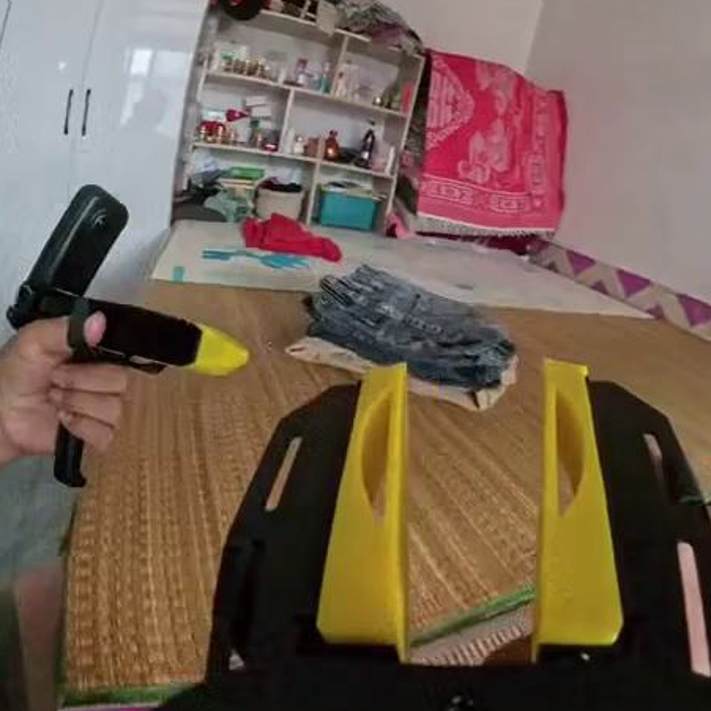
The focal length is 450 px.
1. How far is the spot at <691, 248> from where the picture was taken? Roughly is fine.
1.9 m.
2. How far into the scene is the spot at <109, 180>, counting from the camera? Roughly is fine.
2.0 m.
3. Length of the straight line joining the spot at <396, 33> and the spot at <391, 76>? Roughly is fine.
0.3 m.
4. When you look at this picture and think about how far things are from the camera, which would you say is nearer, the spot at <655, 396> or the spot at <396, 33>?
The spot at <655, 396>.
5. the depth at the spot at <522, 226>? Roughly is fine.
2.8 m.
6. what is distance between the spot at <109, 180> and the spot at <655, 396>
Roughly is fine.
2.4 m.
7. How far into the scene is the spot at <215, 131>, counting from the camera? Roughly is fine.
2.7 m.
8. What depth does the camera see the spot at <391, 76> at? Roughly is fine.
2.7 m.
